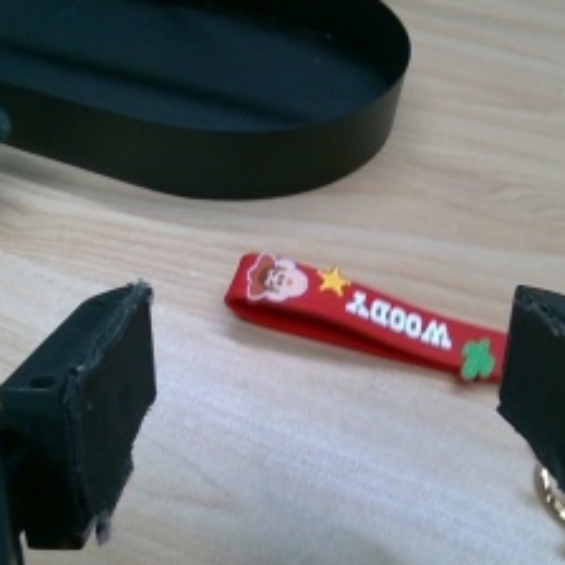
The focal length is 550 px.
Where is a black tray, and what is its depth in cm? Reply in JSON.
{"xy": [208, 99], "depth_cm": 24.2}
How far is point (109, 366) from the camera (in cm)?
8.0
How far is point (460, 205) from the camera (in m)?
0.21
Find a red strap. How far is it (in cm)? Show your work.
Pixel: (291, 296)
Endpoints: (359, 348), (375, 290)
Span in the image = √((375 − 359)² + (348 − 290)²) = 60 px
Real span ≈ 1.8 cm
Depth = focal length × real span ÷ span in the image = 550 × 1.8 ÷ 60 = 16.5 cm
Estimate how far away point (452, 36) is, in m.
0.31
